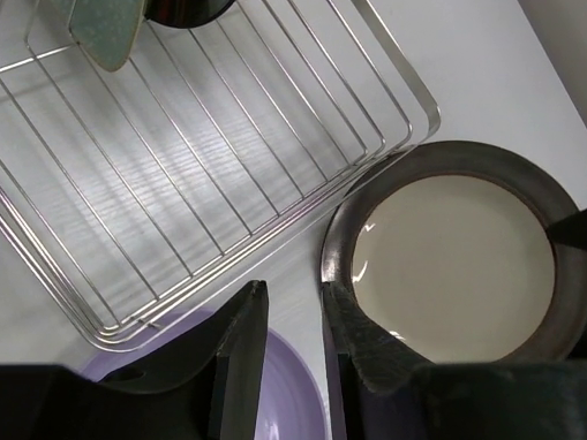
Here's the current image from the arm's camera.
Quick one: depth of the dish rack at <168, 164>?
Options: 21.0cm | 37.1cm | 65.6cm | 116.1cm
37.1cm
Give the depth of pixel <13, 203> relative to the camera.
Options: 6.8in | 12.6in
12.6in
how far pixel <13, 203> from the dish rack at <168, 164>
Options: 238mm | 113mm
113mm
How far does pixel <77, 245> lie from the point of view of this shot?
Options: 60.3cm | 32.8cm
32.8cm
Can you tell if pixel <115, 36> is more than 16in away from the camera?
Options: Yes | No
No
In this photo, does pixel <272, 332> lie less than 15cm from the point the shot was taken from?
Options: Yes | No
No
